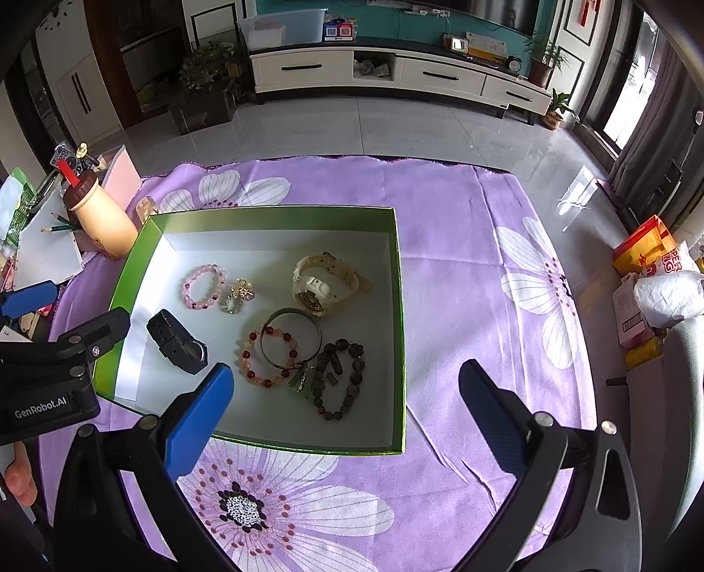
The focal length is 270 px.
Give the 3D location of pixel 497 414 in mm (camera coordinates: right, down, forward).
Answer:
(49, 42, 72)

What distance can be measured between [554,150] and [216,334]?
221.7cm

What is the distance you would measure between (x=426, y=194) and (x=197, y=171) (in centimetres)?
38.1

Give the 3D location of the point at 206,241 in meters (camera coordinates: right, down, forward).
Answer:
(-0.169, -0.054, 0.290)

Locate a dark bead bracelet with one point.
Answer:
[343,378]

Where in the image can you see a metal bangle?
[290,336]

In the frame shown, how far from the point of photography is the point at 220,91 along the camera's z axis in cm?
110.8

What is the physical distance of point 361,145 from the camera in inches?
45.64

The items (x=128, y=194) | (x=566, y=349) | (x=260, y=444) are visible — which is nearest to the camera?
(x=260, y=444)

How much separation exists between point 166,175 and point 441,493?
60.3cm

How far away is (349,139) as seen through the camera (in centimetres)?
118.1

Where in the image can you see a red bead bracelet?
(265, 360)

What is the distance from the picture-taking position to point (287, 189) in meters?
0.361

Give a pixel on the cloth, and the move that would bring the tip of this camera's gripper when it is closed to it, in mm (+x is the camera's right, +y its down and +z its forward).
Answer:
[485, 246], offset (177, -88, 188)

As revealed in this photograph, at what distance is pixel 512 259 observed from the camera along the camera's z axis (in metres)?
0.309

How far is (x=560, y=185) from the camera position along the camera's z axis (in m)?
1.140

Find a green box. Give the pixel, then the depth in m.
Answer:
(399, 309), 0.199 m

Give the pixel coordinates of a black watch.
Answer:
(177, 343)

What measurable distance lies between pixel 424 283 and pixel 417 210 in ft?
0.369

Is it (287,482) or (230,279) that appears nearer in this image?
(287,482)

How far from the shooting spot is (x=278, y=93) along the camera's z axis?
53.66 inches

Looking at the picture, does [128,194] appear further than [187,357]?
Yes

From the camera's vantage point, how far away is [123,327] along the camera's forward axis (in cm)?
11.4
